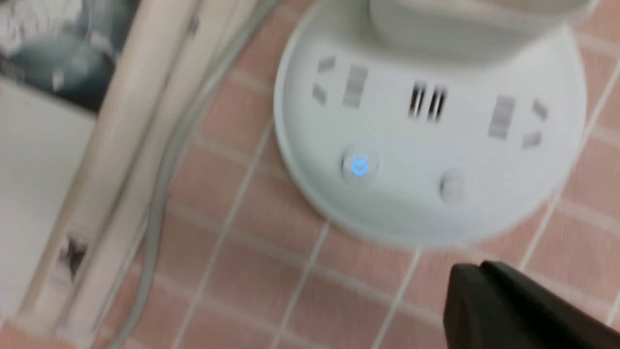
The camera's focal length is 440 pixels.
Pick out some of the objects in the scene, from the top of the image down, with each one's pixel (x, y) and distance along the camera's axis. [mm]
1. gray cable: [182, 129], 222 mm
2. white round device base: [392, 146], 188 mm

